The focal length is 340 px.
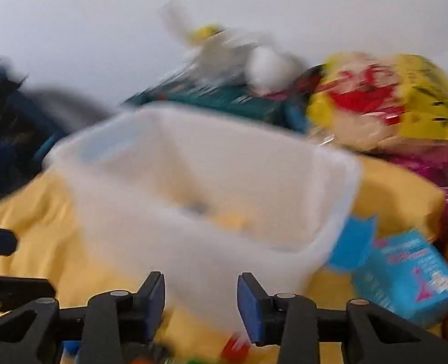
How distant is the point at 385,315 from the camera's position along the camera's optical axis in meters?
0.08

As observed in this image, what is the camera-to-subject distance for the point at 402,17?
1.742 ft

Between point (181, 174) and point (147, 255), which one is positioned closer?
point (147, 255)

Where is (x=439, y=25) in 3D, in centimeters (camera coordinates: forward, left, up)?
(50.3, -41.8, 30.4)

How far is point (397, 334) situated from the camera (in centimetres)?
7.2

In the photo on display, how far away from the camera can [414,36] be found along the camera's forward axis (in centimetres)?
53.9

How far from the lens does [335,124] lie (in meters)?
0.45

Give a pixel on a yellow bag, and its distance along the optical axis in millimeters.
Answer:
(395,101), 408 millimeters

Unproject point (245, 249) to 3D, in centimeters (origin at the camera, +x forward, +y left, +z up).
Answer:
(21.0, -1.4, -4.2)

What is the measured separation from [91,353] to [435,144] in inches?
18.60

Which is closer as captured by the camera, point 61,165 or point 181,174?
point 61,165

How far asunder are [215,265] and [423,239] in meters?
0.25

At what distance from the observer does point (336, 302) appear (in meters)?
0.33

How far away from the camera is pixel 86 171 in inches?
10.74

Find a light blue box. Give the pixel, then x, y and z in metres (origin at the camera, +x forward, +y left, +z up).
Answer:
(408, 277), at (0.291, -0.186, -0.092)

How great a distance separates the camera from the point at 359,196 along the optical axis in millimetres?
411

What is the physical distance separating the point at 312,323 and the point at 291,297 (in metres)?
0.02

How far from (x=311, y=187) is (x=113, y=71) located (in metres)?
0.74

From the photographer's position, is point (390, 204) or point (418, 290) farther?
point (390, 204)
